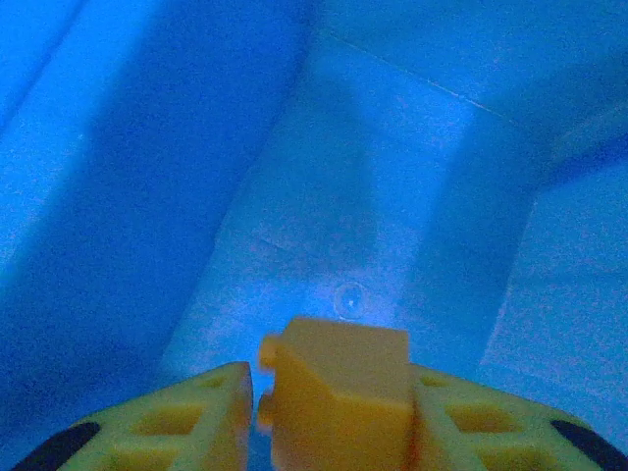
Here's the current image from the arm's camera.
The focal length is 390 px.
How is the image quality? The image is grainy and somewhat blurry, with soft shadows and a strong blue cast.
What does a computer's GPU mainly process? Graphics and parallel computations
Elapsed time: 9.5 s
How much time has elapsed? 9.5 seconds have elapsed.
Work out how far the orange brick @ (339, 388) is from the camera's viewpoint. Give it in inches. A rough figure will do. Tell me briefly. Its depth is about 3 inches.
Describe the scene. A gripper with two yellowish fingers holds an orange toy brick with studs on its side. Below it is the inside of what looks like a blue plastic bin, with nothing else visible in it.
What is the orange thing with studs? A toy building brick
